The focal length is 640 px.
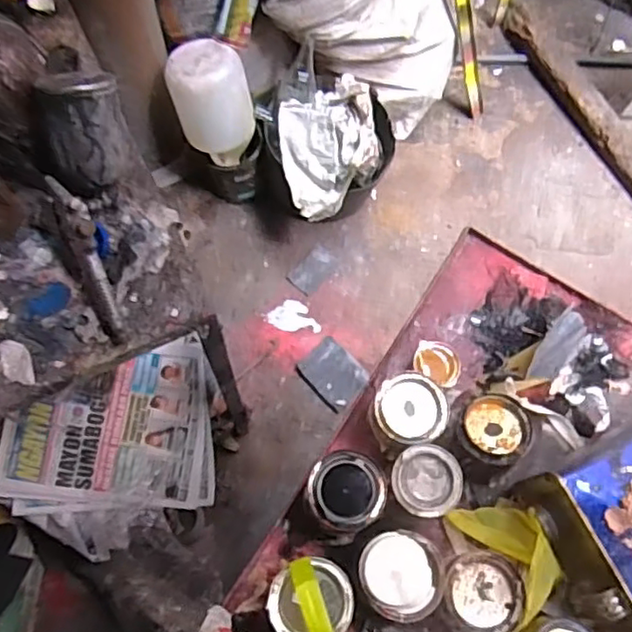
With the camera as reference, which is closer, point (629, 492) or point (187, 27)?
point (629, 492)

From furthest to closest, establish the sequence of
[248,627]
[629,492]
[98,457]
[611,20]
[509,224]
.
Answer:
1. [611,20]
2. [509,224]
3. [98,457]
4. [248,627]
5. [629,492]

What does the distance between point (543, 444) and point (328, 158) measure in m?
0.857

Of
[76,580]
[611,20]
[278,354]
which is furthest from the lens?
[611,20]

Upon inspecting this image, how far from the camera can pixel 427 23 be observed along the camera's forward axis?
150.8 cm

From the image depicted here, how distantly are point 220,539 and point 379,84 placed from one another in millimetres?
1087

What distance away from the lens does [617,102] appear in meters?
1.737

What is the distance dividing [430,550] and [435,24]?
1.320m

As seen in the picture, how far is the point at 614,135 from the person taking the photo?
164.0 centimetres

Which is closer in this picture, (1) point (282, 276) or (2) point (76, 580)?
(2) point (76, 580)

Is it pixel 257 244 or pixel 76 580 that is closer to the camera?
pixel 76 580

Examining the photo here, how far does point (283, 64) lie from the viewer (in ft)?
4.914

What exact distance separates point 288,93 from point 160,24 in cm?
29.6

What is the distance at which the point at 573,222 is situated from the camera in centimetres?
161.4

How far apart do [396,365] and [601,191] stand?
1.196m

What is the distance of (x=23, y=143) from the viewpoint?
719 mm

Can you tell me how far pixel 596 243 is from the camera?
1.596 meters

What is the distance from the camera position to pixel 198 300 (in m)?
0.702

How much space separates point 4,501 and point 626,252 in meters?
1.465

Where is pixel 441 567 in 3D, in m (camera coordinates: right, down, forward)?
(0.113, 0.226, 0.574)

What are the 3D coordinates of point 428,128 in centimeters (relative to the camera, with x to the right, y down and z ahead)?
(30.0, -50.0, 170.5)

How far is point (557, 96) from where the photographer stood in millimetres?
1738

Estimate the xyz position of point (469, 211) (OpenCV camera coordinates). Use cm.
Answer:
(39.1, -26.7, 162.7)
